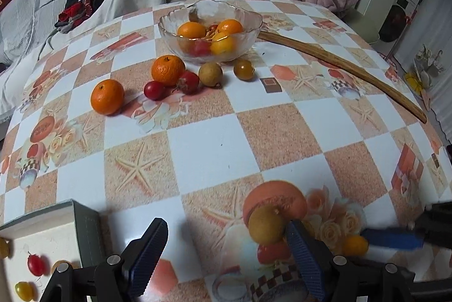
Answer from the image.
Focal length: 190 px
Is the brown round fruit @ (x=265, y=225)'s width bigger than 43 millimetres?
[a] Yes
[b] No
b
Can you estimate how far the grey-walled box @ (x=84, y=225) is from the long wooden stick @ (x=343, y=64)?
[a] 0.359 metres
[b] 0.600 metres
a
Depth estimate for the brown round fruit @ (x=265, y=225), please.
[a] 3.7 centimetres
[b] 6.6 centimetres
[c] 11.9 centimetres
c
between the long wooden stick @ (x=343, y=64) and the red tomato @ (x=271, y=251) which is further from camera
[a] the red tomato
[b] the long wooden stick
b
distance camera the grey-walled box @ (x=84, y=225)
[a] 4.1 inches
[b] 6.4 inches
a
